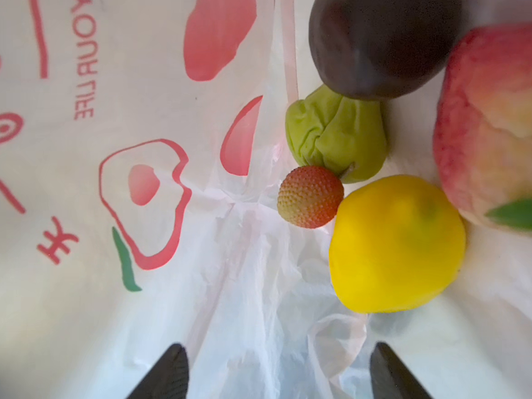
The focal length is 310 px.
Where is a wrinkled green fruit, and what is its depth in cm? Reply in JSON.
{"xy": [335, 133], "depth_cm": 17.7}
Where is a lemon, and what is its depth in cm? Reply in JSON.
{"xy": [396, 244], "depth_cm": 13.4}
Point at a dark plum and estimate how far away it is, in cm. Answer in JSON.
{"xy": [383, 19], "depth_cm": 11.6}
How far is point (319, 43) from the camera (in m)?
0.137
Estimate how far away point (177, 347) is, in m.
0.090
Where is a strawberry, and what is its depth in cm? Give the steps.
Pixel: (309, 197)
Edges: (297, 226), (323, 167)
Apparent span = √((323 − 297)² + (226 − 167)²) = 64 px
True span ≈ 3.6 cm
Distance from the camera = focal length × true span ÷ apparent span = 310 × 3.6 ÷ 64 = 17.4 cm
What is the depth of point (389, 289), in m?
0.141
